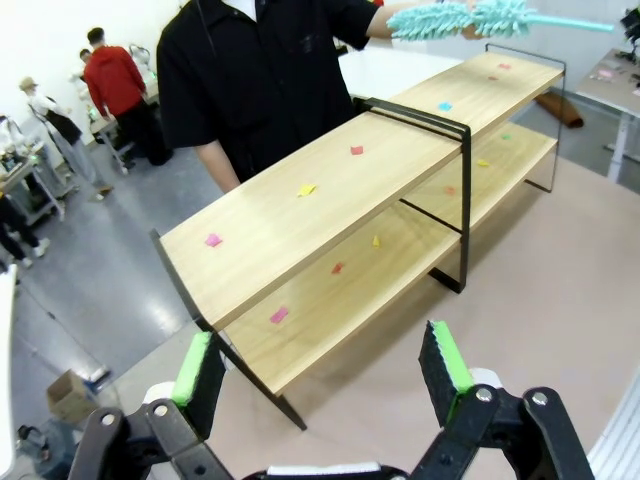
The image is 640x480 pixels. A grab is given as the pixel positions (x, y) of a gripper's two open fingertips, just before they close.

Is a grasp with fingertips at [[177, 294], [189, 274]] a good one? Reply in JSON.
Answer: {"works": false, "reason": "slips"}

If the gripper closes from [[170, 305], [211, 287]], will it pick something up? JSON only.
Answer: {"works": true}

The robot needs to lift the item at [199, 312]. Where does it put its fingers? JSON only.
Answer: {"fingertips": [[173, 292], [193, 277]]}

